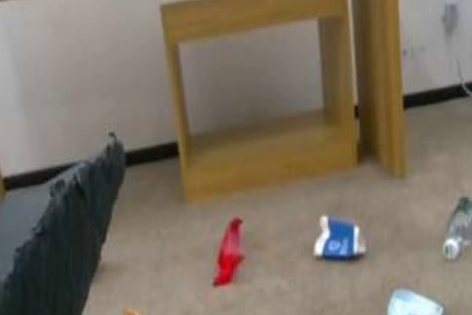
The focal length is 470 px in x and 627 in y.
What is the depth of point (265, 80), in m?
1.937
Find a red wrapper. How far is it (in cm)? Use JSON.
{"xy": [229, 252], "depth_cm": 112.9}
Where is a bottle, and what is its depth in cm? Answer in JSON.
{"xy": [458, 228], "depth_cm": 105.1}
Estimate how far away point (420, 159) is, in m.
1.545
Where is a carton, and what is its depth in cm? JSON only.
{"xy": [340, 237], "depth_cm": 108.4}
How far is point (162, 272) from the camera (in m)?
1.156
